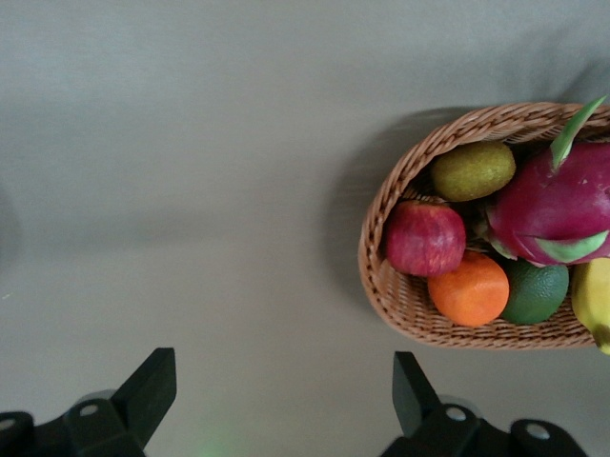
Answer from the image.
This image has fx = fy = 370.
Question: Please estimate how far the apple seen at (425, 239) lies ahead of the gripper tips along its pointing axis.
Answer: ~0.145 meters.

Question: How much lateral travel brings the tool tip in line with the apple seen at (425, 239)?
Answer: Right 0.107 meters.

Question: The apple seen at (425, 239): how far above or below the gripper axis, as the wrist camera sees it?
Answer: Up 0.044 meters.

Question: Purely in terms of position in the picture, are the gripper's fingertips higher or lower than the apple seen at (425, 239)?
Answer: Lower.

